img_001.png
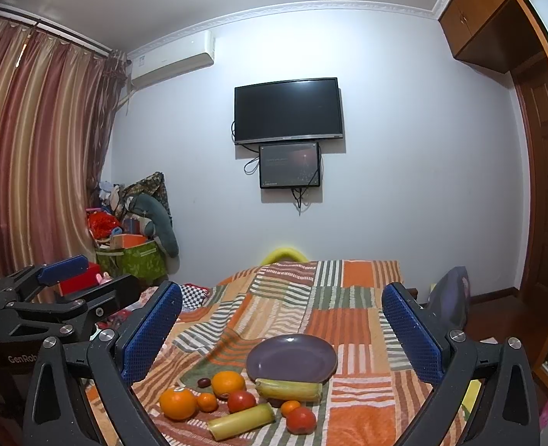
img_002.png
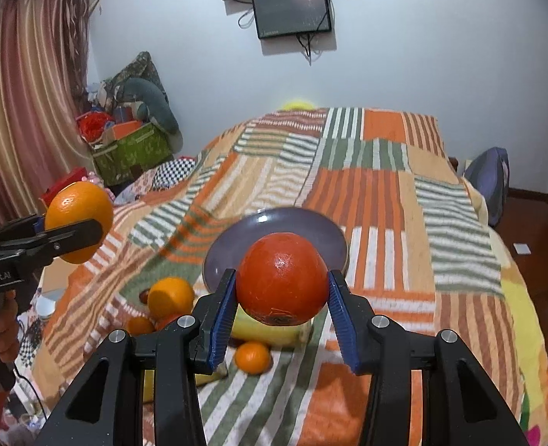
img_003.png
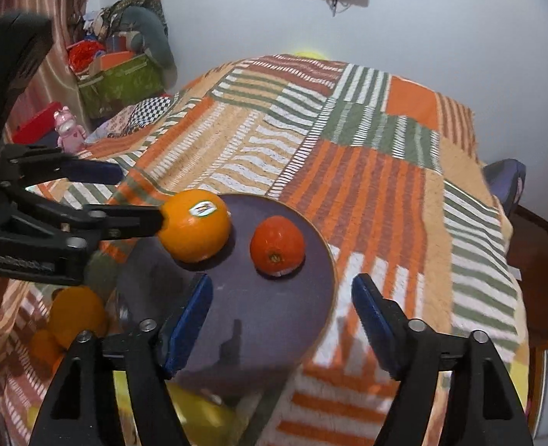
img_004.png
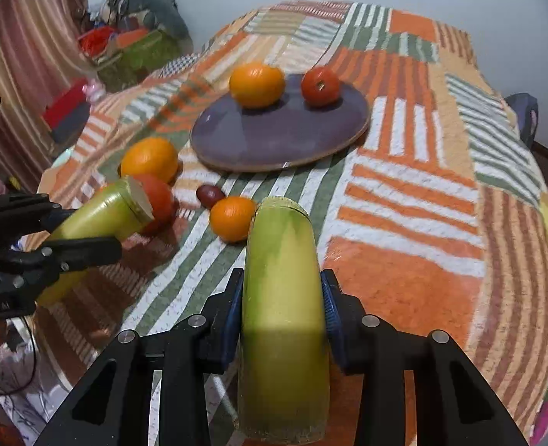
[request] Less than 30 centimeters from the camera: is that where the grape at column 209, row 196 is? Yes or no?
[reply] Yes.
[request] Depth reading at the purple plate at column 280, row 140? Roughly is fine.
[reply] 22 centimeters.
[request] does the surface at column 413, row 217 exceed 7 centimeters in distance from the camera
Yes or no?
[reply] Yes.
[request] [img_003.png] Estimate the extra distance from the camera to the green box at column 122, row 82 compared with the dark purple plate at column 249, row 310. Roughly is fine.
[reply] 81 centimeters.
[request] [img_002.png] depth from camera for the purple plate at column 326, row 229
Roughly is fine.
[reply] 33 centimeters.
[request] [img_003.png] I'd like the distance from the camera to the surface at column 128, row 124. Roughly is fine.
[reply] 73 centimeters.
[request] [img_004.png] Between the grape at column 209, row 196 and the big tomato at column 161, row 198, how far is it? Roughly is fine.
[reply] 4 centimeters.
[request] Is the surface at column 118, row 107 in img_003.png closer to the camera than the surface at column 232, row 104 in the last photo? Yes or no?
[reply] No.
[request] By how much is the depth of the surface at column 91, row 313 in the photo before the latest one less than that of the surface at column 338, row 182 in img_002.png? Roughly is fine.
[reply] 30 centimeters.
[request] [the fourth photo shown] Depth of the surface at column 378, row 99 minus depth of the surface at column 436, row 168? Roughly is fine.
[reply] 7 centimeters.
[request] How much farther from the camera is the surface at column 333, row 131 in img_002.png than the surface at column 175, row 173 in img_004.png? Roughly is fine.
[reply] 35 centimeters.
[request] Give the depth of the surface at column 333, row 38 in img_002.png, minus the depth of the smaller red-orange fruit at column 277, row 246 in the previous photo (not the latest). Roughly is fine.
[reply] 77 centimeters.
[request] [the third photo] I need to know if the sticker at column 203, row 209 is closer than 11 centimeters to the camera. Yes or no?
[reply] No.
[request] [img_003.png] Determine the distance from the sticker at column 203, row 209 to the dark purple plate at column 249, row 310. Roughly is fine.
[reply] 9 centimeters.
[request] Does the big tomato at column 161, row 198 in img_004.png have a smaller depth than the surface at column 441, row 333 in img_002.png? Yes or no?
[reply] No.
